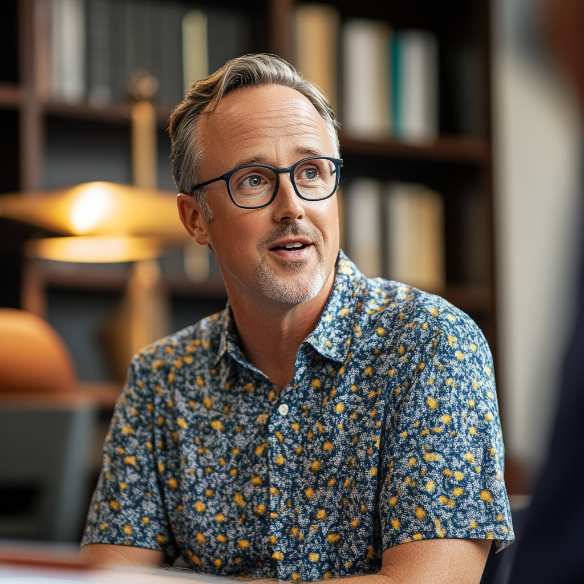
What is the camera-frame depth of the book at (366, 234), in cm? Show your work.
Edge pixels: (364, 179), (365, 275)
Real size parallel to the image plane ≈ 32.5 cm
Size in pixels = √((365 − 364)² + (275 − 179)²) = 96 px
Focal length ≈ 1500 px
Depth = focal length × real size / size in pixels = 1500 × 32.5 / 96 = 507.8 cm
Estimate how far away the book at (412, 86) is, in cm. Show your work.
Edge pixels: (414, 29), (415, 142)
Real size parallel to the image plane ≈ 39.4 cm
Size in pixels = √((415 − 414)² + (142 − 29)²) = 113 px
Depth = focal length × real size / size in pixels = 1500 × 39.4 / 113 = 523.0 cm
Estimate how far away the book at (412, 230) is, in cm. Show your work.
Edge pixels: (416, 184), (416, 287)
Real size parallel to the image plane ≈ 35.7 cm
Size in pixels = 287 − 184 = 103 px
Depth = focal length × real size / size in pixels = 1500 × 35.7 / 103 = 519.9 cm
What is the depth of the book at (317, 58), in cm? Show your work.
Edge pixels: (336, 9), (336, 113)
Real size parallel to the image plane ≈ 34.1 cm
Size in pixels = 113 − 9 = 104 px
Depth = focal length × real size / size in pixels = 1500 × 34.1 / 104 = 491.8 cm
